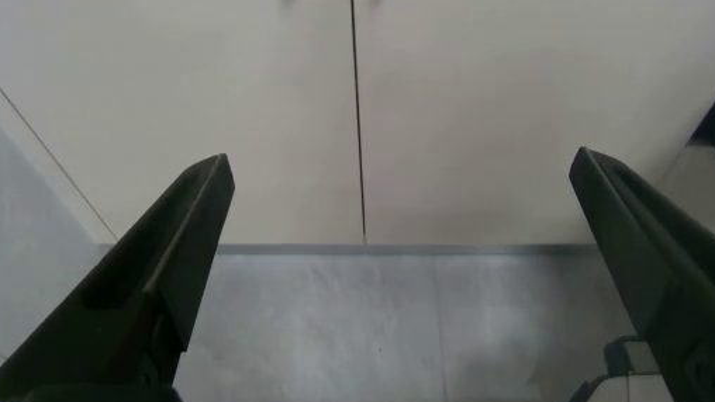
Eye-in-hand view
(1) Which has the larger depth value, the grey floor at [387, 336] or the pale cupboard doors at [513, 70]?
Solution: grey floor
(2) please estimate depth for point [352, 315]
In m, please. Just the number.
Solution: 0.730
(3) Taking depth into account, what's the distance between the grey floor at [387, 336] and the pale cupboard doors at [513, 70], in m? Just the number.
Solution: 0.438
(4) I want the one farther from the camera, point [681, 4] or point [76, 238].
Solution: point [76, 238]
